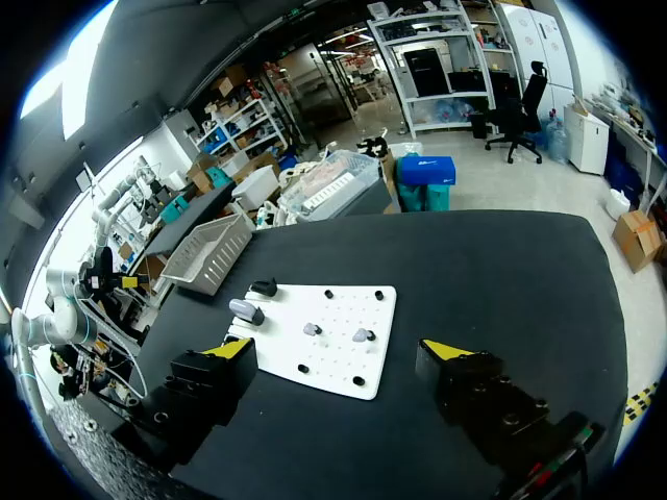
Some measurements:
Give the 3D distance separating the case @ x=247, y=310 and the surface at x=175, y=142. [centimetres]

531.4 centimeters

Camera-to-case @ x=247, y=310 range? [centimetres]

32.1 centimeters

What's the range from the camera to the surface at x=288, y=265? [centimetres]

44.9 centimeters

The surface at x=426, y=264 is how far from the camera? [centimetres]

31.6 centimeters

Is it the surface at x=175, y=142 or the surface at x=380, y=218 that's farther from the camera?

the surface at x=175, y=142

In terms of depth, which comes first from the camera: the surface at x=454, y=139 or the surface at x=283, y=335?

the surface at x=283, y=335

